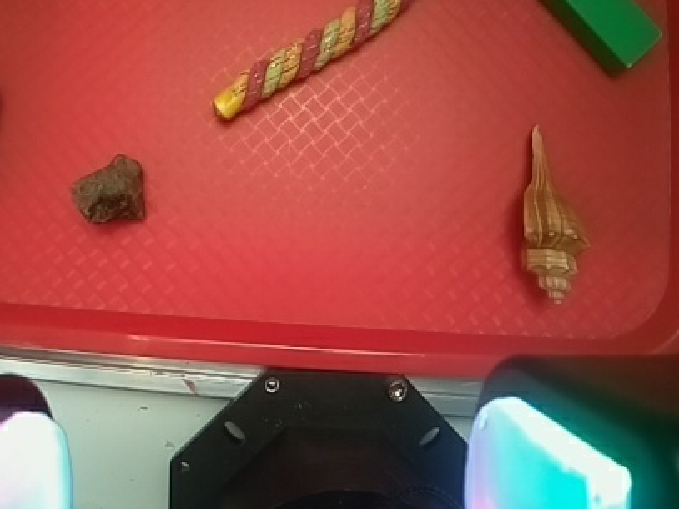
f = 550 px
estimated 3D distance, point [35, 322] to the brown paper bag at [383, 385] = Not visible.
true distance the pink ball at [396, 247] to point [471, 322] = Not in frame.
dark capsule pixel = No dark capsule in view.
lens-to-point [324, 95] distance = 0.28 meters.
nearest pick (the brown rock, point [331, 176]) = The brown rock.
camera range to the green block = 0.28 meters.
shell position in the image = [548, 219]
